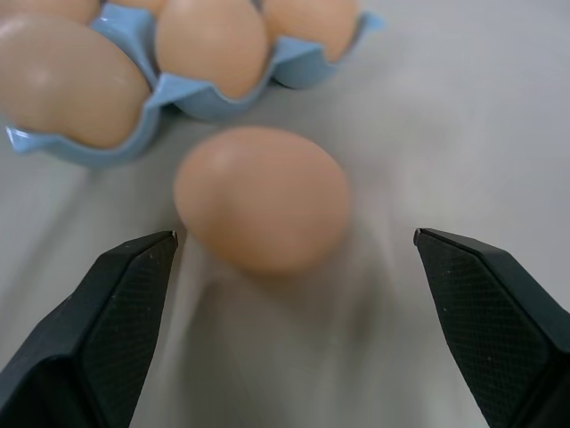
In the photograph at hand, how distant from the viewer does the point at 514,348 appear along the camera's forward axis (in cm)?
6.1

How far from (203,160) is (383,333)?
0.221 ft

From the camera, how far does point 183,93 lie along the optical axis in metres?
0.102

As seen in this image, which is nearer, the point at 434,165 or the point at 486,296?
the point at 486,296

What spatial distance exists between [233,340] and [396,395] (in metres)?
0.045

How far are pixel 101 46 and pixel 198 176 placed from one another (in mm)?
48

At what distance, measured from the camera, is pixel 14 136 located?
90 millimetres

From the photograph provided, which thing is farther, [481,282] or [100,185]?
[100,185]

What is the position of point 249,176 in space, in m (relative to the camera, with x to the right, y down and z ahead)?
(-0.007, -0.009, 0.086)

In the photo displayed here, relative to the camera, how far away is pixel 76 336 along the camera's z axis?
55 mm

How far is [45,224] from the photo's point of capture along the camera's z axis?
0.356 feet

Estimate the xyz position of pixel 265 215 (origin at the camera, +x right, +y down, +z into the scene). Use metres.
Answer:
(-0.003, 0.000, 0.086)

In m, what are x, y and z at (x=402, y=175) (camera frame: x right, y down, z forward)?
(0.044, -0.014, 0.126)

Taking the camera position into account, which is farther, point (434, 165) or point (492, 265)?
point (434, 165)

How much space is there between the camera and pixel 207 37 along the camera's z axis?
0.102 meters

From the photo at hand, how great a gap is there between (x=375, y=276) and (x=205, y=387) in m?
0.057

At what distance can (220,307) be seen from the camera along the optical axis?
0.329 feet

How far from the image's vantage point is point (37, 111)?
0.089 metres

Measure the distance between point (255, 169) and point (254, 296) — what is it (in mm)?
38

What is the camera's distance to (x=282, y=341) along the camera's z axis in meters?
0.096
